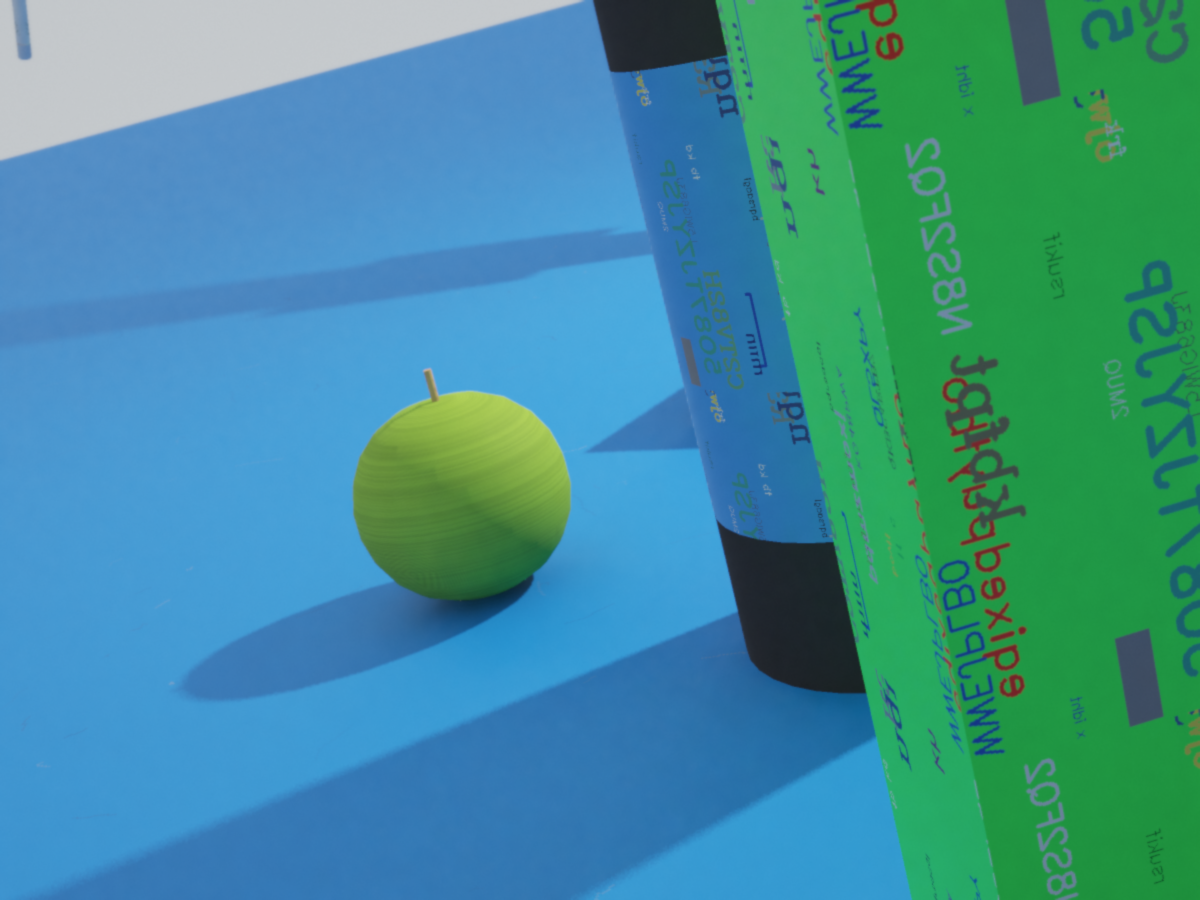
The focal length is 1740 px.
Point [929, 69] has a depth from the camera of 21.6 centimeters.
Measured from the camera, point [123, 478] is 81.9 centimeters away.
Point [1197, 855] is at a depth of 25.1 centimeters.
